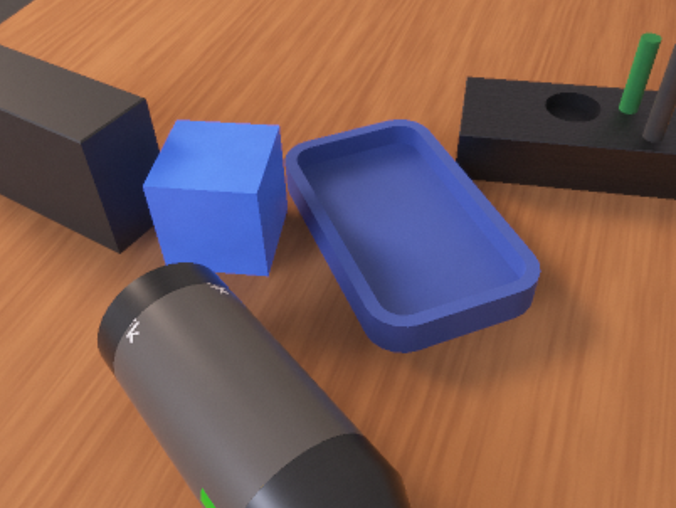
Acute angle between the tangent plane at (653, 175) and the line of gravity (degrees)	0°
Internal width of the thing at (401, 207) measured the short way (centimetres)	7.1 centimeters
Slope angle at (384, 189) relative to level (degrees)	0°
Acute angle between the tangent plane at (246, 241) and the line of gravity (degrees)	0°
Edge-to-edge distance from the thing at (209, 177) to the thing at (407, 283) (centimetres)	0.4 centimeters
